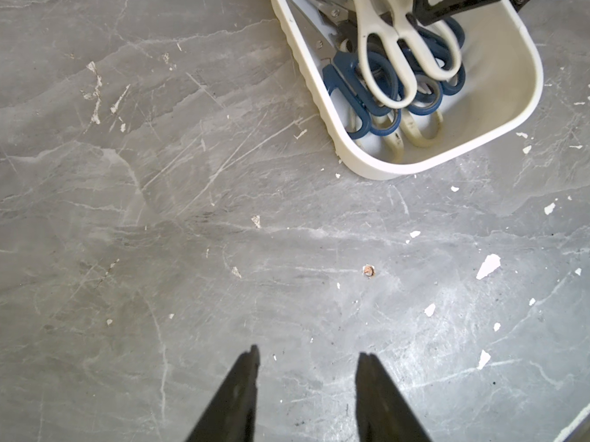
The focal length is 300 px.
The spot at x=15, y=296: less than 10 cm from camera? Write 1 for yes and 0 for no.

0

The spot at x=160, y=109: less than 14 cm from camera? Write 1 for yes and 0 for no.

0

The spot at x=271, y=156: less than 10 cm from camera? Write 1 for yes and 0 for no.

0

